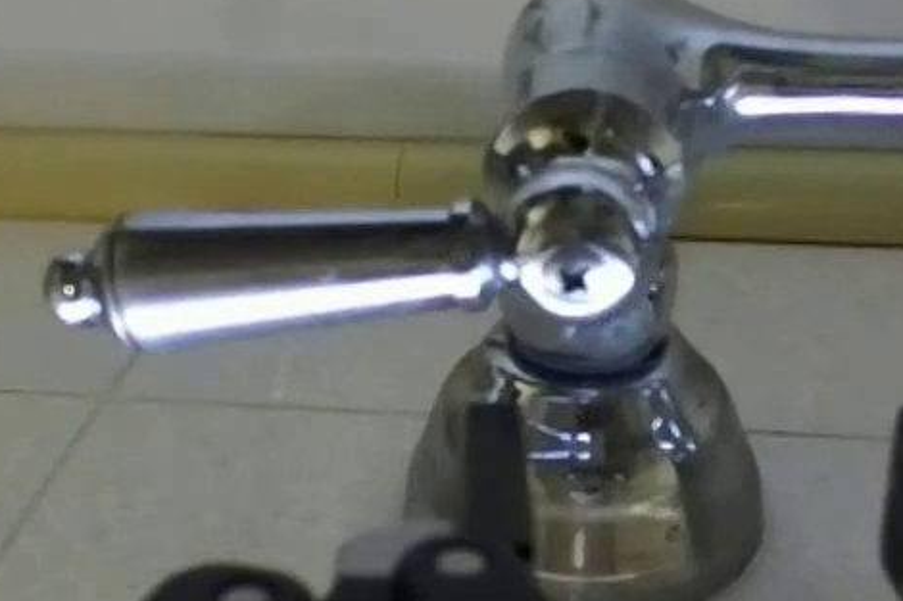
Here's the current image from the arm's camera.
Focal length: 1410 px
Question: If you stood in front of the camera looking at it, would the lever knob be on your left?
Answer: no

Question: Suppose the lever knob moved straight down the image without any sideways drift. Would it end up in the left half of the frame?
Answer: yes

